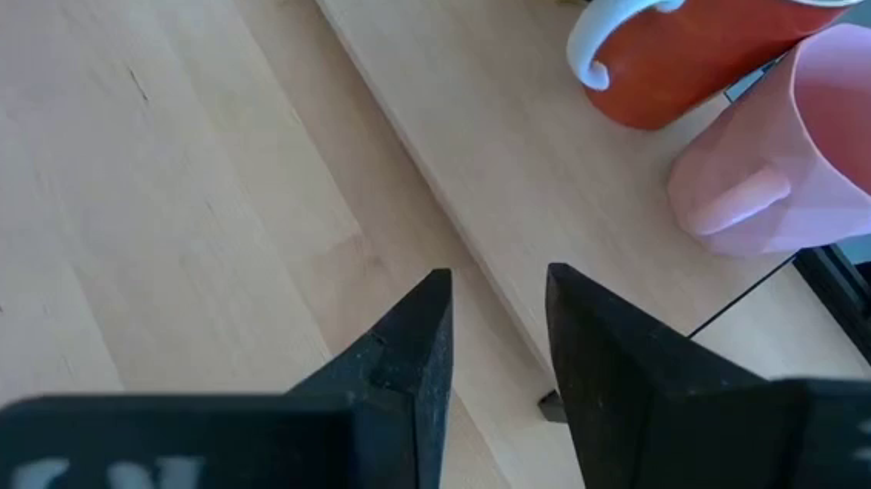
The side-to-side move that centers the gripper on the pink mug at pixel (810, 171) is 13 centimeters right.
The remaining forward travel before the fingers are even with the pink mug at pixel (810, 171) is 9 centimeters.
